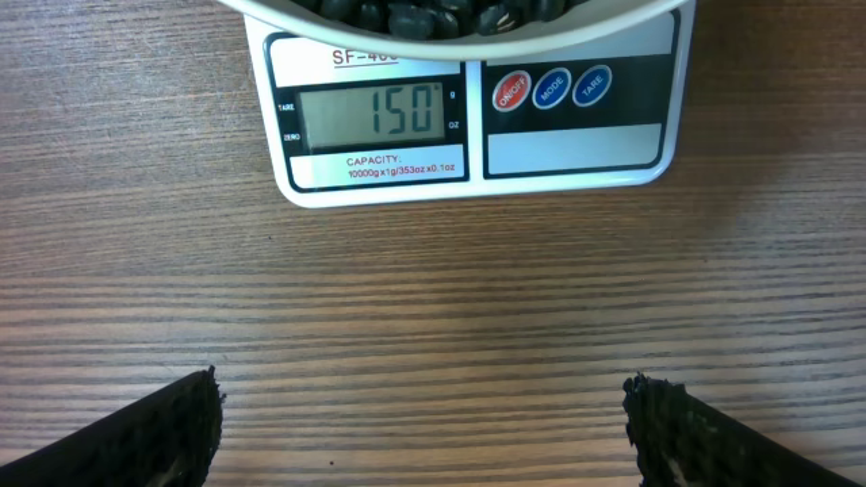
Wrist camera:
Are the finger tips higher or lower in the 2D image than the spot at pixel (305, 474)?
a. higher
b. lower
a

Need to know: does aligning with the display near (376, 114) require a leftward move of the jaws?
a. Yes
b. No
a

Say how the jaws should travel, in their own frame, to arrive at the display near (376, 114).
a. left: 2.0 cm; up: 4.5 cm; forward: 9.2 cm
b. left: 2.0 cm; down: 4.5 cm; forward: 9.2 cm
a

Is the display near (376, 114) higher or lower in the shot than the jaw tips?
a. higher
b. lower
a

